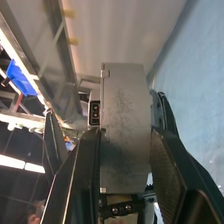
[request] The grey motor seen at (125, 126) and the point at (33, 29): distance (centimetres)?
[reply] Approximately 52.3 cm
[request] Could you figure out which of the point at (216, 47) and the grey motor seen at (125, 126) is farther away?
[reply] The point at (216, 47)
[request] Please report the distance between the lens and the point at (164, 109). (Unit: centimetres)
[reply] Approximately 13.1 cm
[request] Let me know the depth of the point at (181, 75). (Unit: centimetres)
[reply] Approximately 53.3 cm
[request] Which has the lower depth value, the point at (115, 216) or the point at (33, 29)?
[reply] The point at (115, 216)
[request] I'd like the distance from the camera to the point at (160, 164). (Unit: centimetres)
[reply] Approximately 7.8 cm
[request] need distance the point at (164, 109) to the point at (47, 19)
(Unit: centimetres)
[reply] Approximately 55.8 cm
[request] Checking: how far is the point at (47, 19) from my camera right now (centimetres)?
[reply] Approximately 55.3 cm
